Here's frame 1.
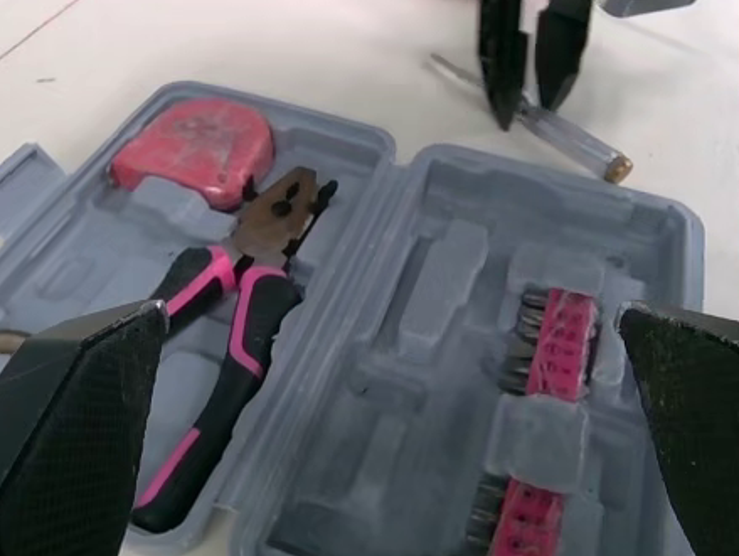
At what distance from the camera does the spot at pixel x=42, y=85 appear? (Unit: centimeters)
In this image, the depth of the spot at pixel x=42, y=85 is roughly 33.7 centimeters.
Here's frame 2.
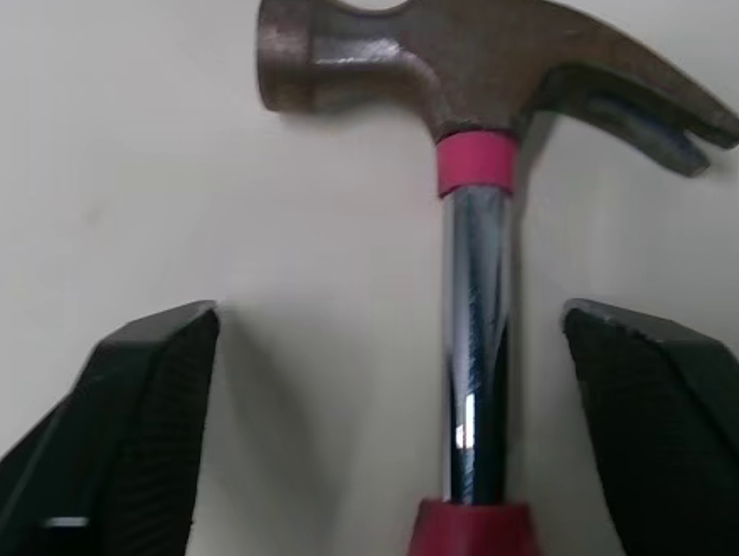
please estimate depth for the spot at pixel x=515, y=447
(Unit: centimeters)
From the lens, the spot at pixel x=515, y=447 is about 10.0 centimeters away.
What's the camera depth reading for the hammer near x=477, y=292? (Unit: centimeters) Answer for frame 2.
The z-distance from the camera to the hammer near x=477, y=292 is 9.4 centimeters.
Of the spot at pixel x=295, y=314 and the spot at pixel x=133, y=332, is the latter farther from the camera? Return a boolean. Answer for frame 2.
False
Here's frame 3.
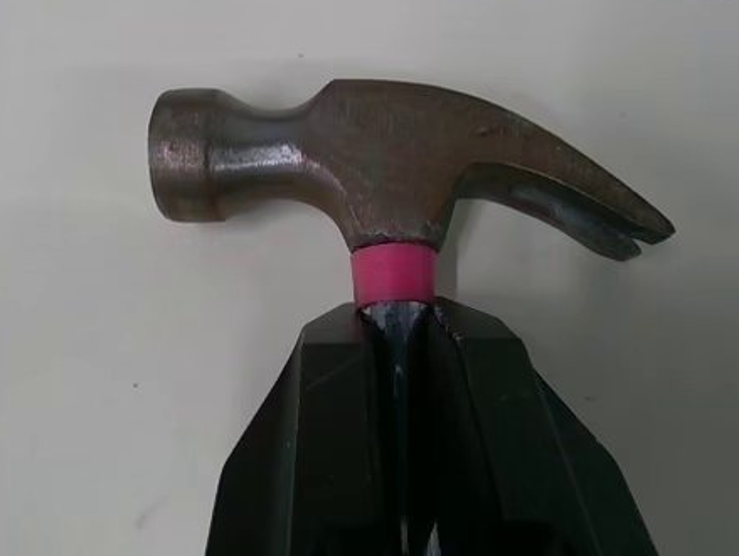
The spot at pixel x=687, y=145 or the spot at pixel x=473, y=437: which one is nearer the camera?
Comparing how far the spot at pixel x=687, y=145 and the spot at pixel x=473, y=437 are from the camera, the nearer is the spot at pixel x=473, y=437.
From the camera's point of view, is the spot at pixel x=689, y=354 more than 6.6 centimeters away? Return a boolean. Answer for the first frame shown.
True
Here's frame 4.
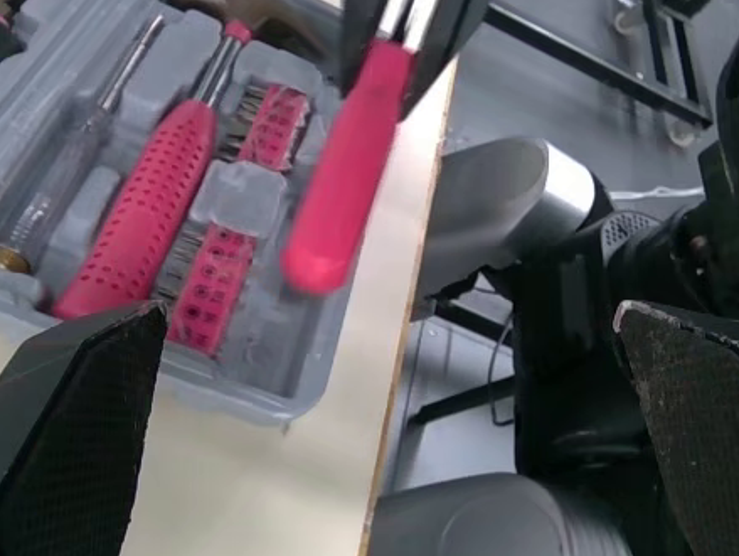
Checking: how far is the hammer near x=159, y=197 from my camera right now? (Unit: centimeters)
Looking through the camera, the hammer near x=159, y=197 is about 21.5 centimeters away.
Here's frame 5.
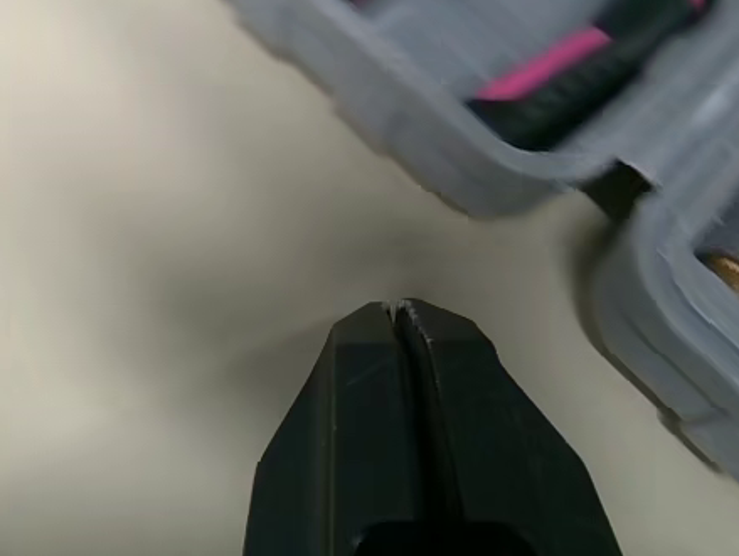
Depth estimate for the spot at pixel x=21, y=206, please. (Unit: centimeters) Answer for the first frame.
The distance between the lens and the spot at pixel x=21, y=206 is 25.1 centimeters.
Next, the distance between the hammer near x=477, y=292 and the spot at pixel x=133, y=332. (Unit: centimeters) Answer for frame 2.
Measured point to point, the hammer near x=477, y=292 and the spot at pixel x=133, y=332 are 4.6 centimeters apart.
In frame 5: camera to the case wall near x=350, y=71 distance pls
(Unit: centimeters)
From where the picture was taken, the case wall near x=350, y=71 is about 10.4 centimeters away.
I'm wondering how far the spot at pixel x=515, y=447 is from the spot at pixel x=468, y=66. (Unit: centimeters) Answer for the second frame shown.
The 3D distance between the spot at pixel x=468, y=66 and the spot at pixel x=515, y=447 comes to 5.7 centimeters.
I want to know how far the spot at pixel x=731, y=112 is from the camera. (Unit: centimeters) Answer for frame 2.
The camera is separated from the spot at pixel x=731, y=112 by 9.9 centimeters.
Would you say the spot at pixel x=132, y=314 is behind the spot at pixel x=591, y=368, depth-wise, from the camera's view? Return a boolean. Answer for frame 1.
False
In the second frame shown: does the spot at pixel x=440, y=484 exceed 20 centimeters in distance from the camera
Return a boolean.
False
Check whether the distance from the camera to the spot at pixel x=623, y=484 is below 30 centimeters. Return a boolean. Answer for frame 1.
True
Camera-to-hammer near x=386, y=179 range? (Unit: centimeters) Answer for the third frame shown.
The camera depth at the hammer near x=386, y=179 is 9.4 centimeters.
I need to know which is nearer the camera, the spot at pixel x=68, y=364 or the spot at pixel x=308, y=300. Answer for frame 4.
Comparing the spot at pixel x=68, y=364 and the spot at pixel x=308, y=300, the smaller distance from the camera belongs to the spot at pixel x=68, y=364.
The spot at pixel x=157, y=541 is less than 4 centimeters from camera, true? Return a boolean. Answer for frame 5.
False
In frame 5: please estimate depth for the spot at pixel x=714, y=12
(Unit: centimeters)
Relative to the camera, the spot at pixel x=714, y=12 sits at a depth of 12.4 centimeters.
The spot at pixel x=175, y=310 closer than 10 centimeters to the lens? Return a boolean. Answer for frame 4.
False
